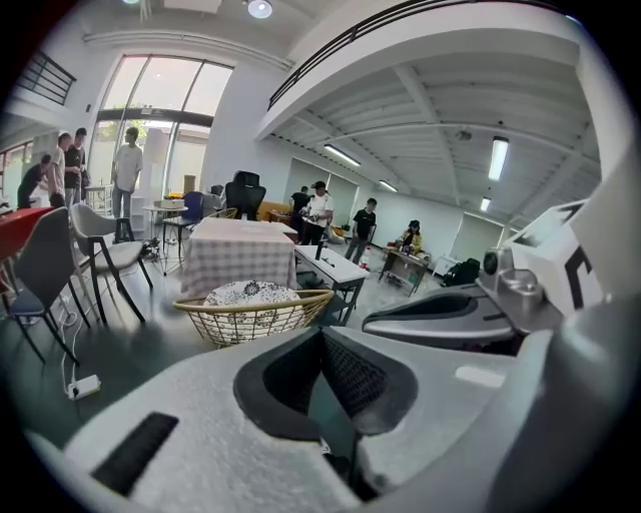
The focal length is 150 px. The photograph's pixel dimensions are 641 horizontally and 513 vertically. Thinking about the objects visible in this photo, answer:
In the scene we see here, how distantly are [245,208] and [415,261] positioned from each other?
3.13 metres

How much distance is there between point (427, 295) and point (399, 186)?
643.4 cm

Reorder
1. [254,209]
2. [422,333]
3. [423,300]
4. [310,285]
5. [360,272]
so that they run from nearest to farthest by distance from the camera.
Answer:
[422,333]
[423,300]
[360,272]
[310,285]
[254,209]

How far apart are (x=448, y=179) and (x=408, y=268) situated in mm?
2721

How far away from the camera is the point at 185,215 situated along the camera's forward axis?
1640 millimetres

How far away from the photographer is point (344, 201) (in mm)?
6126

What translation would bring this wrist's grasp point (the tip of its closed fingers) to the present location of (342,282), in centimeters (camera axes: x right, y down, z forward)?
(14.9, 16.5, 102.7)

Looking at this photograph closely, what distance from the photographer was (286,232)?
2.17 meters

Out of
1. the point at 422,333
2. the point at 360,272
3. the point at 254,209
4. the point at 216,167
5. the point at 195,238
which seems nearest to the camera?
the point at 422,333

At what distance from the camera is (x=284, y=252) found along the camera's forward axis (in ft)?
3.21

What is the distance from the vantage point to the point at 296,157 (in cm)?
430.9

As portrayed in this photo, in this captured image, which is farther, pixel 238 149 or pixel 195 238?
pixel 238 149

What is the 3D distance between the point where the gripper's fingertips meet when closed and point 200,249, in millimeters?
874

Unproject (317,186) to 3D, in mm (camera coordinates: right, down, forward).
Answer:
(-60, -1130, 2437)

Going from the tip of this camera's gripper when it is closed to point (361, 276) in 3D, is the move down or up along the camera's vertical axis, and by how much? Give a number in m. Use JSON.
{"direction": "down", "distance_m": 0.142}

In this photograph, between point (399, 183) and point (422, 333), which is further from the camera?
point (399, 183)

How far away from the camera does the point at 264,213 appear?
4.29 m

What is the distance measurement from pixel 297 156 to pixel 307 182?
927mm

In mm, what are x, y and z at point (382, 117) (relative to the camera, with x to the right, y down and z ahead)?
(984, -2212, 1871)

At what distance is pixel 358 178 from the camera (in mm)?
6004

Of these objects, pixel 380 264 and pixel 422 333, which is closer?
pixel 422 333

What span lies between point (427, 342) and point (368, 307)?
250.6 centimetres

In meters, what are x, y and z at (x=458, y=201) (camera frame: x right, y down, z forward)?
(4.671, -1.770, 3.990)

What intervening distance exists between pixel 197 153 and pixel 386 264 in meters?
5.40

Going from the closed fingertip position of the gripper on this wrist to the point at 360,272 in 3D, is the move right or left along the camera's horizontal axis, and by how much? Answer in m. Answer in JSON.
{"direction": "right", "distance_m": 0.340}

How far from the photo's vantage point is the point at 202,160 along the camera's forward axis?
2842 millimetres

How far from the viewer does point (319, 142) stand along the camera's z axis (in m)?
3.39
